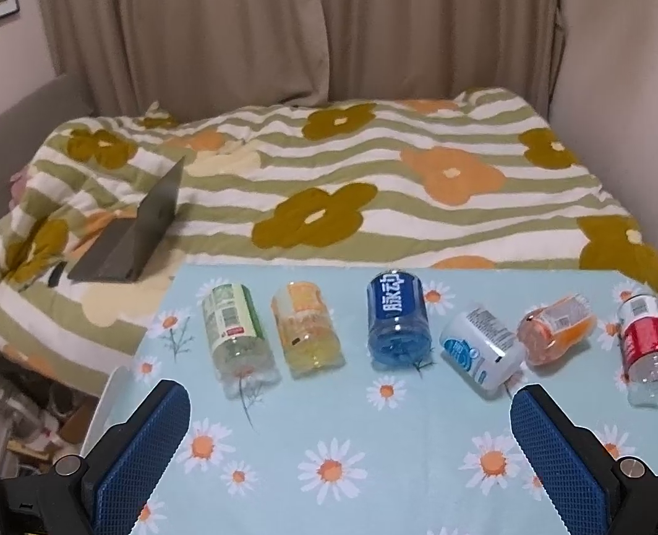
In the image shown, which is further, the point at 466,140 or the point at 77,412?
the point at 466,140

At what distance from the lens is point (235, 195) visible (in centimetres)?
102.1

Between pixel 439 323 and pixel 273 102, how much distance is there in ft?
4.461

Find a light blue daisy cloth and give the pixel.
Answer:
(355, 485)

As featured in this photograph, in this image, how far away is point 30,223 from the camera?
873mm

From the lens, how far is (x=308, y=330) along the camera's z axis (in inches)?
14.73

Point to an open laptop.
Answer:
[133,243]

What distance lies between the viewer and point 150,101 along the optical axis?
5.078 ft

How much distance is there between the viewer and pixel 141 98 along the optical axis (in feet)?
4.972

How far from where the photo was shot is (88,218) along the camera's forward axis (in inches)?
38.51

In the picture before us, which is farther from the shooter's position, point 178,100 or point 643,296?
point 178,100

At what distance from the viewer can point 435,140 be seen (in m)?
1.133

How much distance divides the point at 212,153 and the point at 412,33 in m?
0.941

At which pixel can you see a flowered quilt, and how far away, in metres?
[355,187], 0.937 metres

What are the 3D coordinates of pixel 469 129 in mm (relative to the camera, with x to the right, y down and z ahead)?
(476, -478, 1192)

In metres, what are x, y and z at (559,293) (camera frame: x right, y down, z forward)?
(0.308, 0.033, 0.442)

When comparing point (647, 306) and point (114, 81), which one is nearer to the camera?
point (647, 306)

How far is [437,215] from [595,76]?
0.892 metres

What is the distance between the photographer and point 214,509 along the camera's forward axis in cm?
29.6

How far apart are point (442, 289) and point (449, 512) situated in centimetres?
27.3
